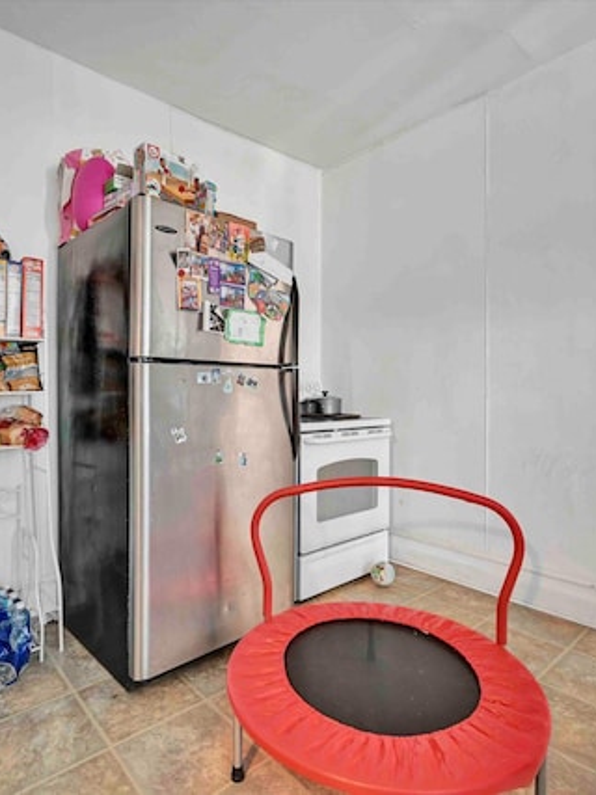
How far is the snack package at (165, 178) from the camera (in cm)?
181.2
